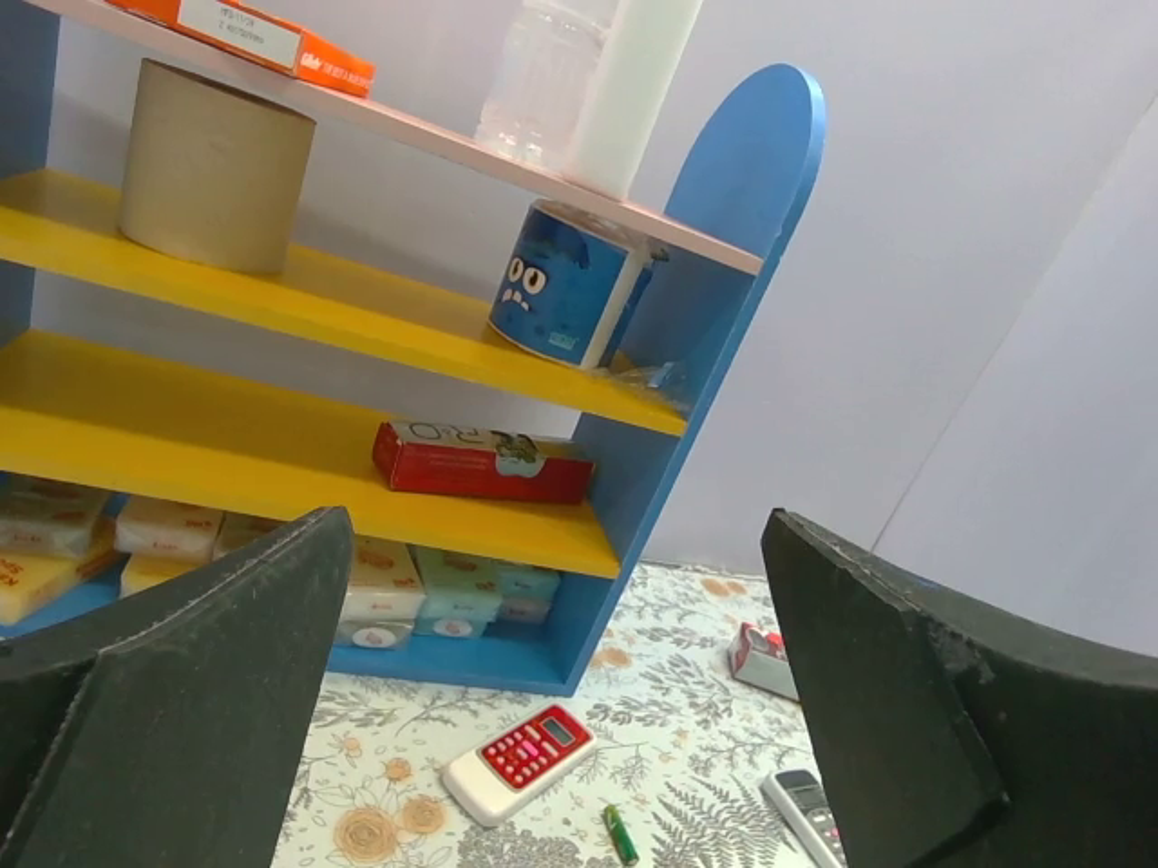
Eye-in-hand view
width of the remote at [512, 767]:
5 centimetres
